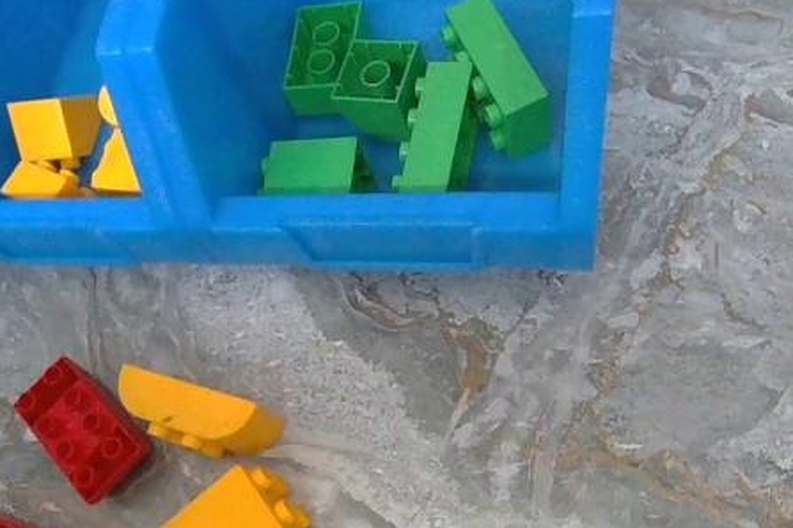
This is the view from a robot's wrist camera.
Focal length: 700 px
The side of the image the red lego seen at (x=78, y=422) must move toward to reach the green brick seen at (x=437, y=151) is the right.
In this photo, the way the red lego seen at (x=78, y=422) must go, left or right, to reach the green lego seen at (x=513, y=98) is right.
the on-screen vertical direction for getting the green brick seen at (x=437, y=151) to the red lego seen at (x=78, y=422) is down
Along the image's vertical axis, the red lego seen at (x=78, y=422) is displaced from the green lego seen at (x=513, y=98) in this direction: down.
